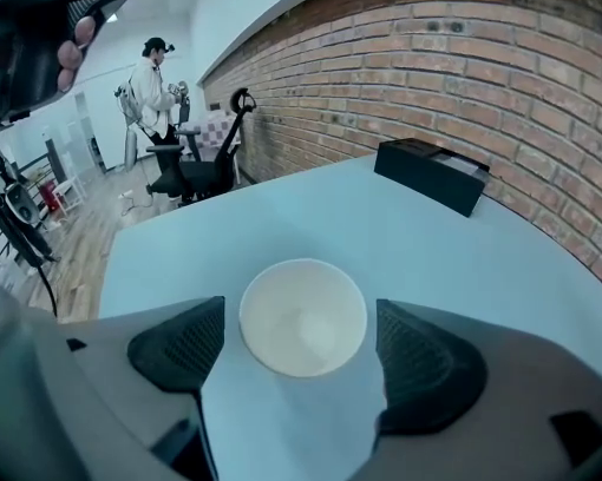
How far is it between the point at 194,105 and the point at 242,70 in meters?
2.842

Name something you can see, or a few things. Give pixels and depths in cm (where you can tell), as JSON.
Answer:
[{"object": "person", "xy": [157, 92], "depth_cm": 87.2}, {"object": "cup", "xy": [303, 316]}]

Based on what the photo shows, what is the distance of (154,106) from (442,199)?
6.257ft

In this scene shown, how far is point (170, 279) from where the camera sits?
190 mm

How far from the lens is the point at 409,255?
0.228 metres

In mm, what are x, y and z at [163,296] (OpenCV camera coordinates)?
(-158, 70, 174)

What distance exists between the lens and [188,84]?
95.41 inches

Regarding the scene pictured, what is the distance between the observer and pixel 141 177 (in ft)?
7.224

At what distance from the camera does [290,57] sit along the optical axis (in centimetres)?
65.5

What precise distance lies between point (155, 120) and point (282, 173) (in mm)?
1234

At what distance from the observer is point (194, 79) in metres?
2.410

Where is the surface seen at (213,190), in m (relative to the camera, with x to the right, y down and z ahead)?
(-0.637, -0.350, 1.162)

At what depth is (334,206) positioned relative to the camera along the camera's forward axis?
1.014 feet

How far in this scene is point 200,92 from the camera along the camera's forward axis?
2670mm

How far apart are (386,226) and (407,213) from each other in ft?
0.218

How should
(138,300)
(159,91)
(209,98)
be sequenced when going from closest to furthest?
1. (138,300)
2. (159,91)
3. (209,98)

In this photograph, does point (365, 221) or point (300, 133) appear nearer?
point (365, 221)

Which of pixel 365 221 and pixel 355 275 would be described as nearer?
pixel 355 275
